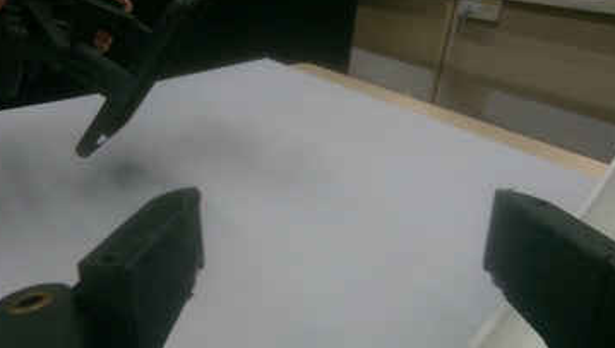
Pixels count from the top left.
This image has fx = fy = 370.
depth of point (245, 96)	52.4cm
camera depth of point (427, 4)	166.8cm
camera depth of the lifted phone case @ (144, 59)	26.1cm
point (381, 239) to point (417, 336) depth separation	7.1cm
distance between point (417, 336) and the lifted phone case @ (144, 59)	25.3cm
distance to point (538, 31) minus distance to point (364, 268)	115.9cm
